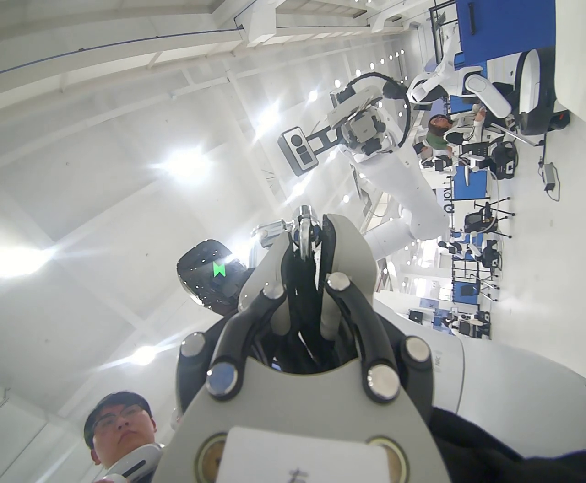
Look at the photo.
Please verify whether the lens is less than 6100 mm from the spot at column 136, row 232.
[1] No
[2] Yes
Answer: [2]
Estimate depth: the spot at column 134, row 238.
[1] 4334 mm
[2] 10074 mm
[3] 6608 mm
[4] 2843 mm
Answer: [4]
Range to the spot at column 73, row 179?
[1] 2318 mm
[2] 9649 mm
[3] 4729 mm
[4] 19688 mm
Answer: [1]
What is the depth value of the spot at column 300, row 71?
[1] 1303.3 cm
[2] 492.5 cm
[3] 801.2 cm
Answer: [2]
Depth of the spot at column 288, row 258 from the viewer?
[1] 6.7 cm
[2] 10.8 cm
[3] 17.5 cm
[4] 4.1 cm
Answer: [2]
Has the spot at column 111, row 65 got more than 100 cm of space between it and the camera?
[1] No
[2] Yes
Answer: [2]
